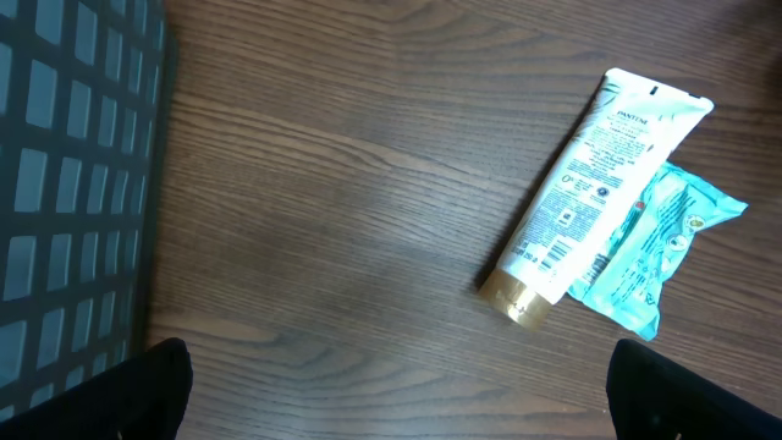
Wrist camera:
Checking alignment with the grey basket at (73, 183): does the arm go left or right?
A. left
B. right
A
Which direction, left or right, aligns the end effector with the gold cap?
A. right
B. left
A
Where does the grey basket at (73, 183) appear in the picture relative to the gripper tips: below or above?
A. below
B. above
B
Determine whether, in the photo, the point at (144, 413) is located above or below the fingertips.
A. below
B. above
A
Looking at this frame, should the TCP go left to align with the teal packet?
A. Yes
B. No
B
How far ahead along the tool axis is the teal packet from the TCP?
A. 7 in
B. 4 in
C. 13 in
A
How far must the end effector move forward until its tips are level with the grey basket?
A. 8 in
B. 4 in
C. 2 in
B
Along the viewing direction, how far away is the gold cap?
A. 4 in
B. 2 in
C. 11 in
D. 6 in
C
